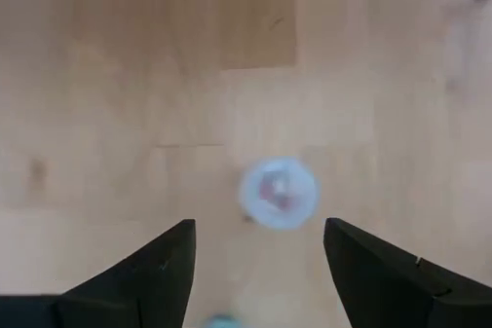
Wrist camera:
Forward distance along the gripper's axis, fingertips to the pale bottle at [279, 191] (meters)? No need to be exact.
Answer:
Around 0.08 m to go.
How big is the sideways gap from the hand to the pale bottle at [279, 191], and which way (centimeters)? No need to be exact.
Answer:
For the pale bottle at [279, 191]: 2 cm right.
